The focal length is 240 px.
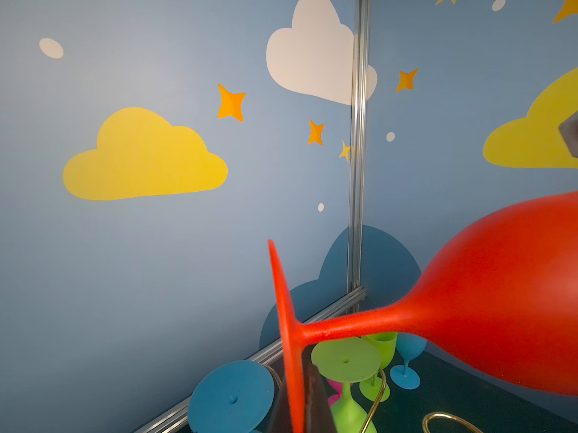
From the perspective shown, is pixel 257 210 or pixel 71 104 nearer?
pixel 71 104

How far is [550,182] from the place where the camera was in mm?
491

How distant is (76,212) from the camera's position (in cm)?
37.5

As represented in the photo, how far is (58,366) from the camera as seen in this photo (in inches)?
14.84

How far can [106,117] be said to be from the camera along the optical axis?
0.39 m

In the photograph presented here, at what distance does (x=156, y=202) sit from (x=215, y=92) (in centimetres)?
22.1

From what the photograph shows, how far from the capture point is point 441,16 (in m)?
0.60

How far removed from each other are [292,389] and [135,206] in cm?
44.3

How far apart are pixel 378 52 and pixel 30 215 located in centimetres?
82.5

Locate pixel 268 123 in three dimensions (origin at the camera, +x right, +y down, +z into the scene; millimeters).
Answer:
(-46, -192, 574)

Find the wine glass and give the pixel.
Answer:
[519, 300]

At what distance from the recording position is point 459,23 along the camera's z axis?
576 mm

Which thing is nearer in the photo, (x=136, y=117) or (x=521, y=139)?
(x=136, y=117)

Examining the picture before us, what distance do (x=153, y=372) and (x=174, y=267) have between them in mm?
202

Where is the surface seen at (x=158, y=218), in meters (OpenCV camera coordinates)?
(-0.233, 0.006, 0.448)

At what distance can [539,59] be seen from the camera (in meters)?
0.49

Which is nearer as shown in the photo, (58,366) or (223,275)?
(58,366)

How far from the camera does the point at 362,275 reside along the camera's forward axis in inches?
34.36
